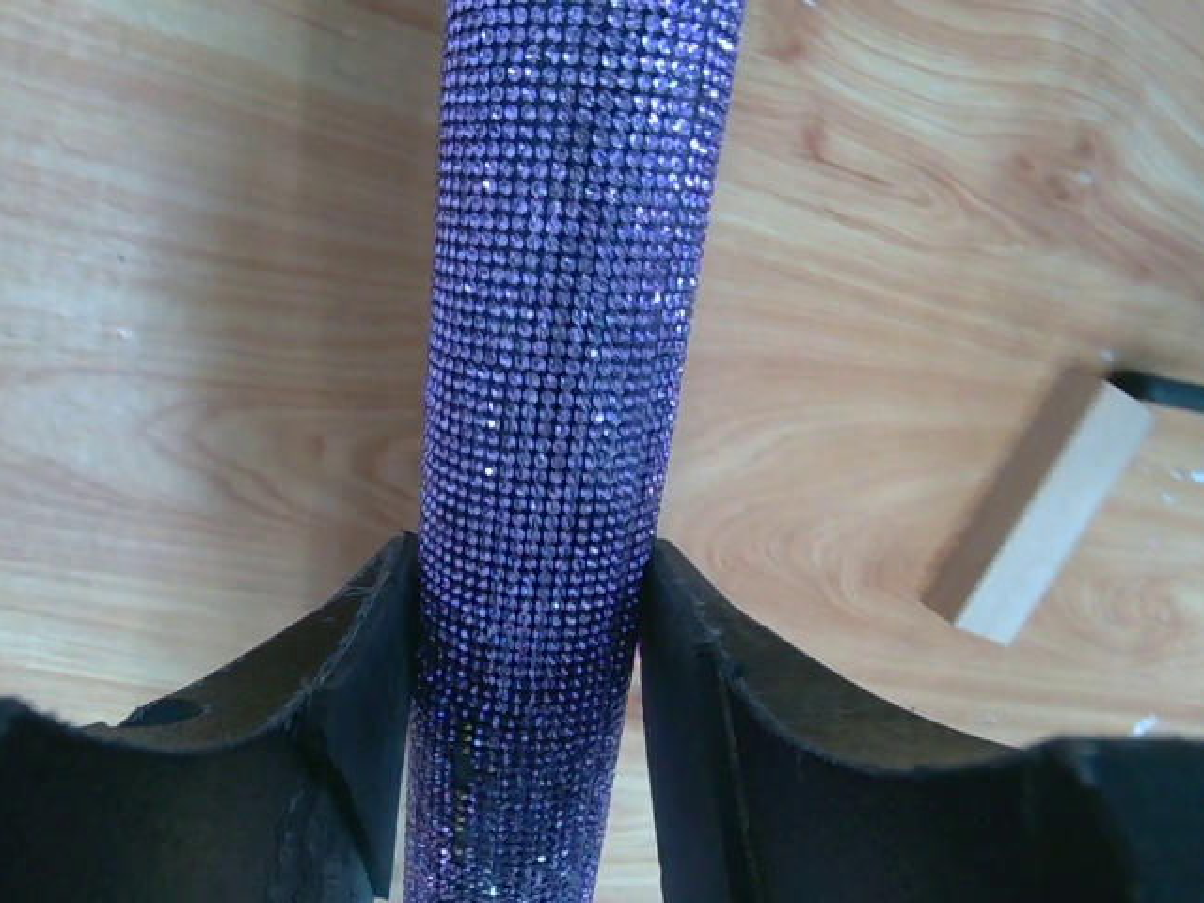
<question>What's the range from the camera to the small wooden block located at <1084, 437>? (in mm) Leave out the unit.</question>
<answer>213</answer>
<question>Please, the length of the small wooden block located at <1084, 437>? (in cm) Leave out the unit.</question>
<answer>7.5</answer>
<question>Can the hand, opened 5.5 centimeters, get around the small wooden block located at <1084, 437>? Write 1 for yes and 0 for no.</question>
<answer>1</answer>
